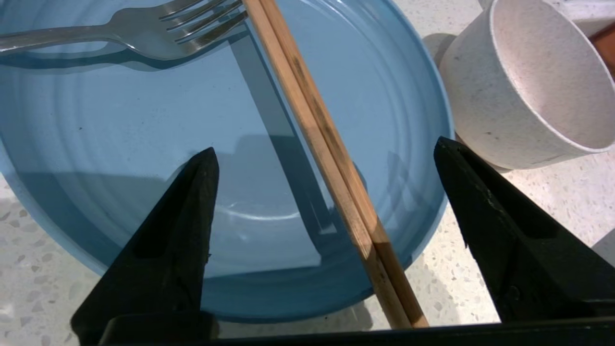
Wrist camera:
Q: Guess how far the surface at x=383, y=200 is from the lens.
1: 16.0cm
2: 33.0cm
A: 1
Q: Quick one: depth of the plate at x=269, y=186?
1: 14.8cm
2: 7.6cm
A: 1
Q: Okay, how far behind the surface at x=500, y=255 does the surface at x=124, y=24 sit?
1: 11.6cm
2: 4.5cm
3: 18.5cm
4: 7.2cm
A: 2
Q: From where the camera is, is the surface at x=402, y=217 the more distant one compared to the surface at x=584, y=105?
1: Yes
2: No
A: 2
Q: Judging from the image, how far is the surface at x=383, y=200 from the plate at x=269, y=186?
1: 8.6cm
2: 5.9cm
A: 2
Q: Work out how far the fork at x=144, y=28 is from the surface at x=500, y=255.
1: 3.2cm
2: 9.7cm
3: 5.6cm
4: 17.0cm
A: 4
